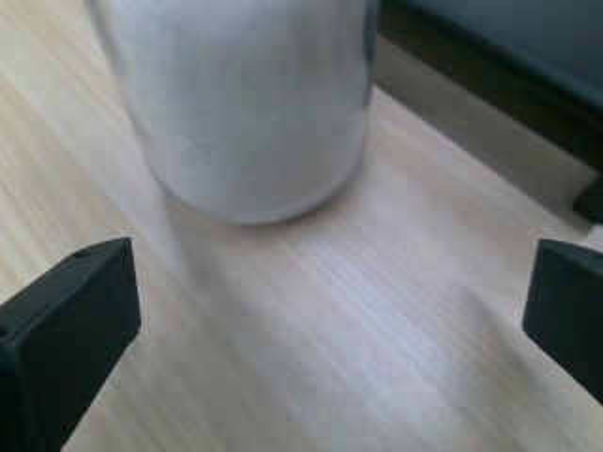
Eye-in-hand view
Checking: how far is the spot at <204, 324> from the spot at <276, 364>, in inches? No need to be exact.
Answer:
1in
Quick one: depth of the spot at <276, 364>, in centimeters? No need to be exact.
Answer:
14cm
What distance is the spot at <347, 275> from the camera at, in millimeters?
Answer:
153mm
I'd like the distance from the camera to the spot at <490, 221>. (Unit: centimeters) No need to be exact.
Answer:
17cm
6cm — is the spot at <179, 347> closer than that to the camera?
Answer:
no
